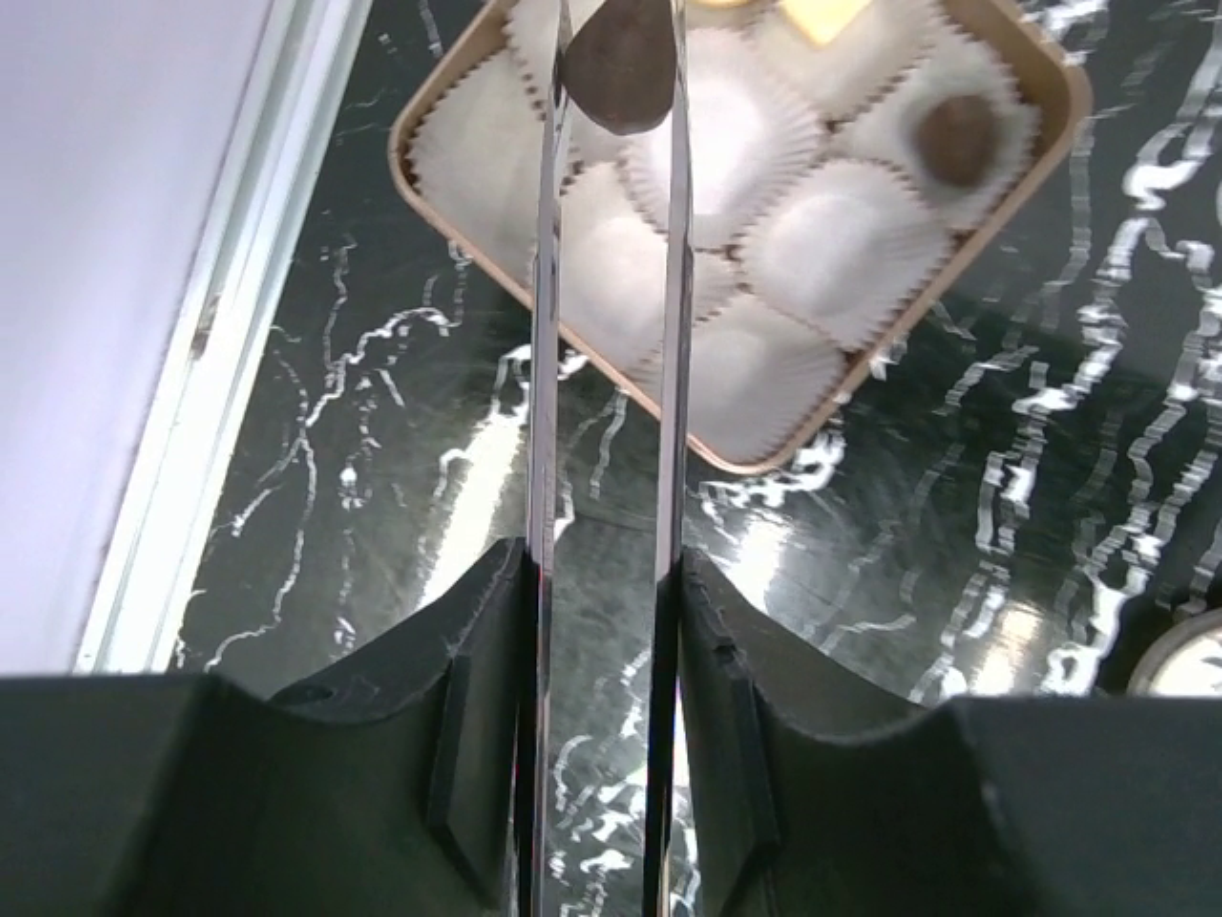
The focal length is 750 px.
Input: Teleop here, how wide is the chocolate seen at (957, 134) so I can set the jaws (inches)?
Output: About 1.2 inches
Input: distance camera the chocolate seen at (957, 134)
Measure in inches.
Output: About 11.2 inches
